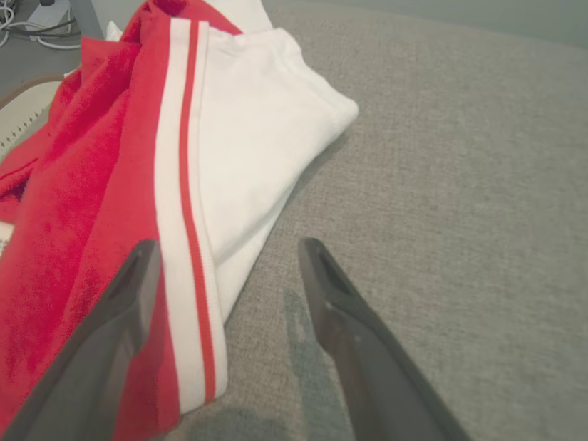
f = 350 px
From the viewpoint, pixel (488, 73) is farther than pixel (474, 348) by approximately 10.0 cm.
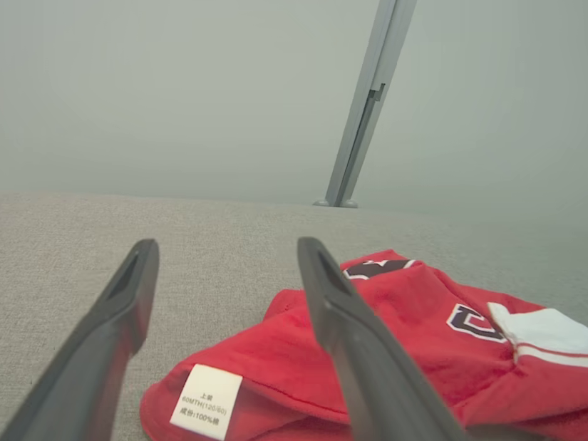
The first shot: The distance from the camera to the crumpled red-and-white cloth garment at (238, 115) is 14.8 cm.
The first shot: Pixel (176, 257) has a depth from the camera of 11.0 cm.
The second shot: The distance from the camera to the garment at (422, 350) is 22.1 cm.
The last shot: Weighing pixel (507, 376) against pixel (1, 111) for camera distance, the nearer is pixel (507, 376).
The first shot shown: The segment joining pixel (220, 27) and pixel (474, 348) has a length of 17.2 cm.
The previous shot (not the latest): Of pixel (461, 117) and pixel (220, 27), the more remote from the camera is pixel (461, 117).
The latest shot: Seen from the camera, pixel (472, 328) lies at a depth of 25.8 cm.
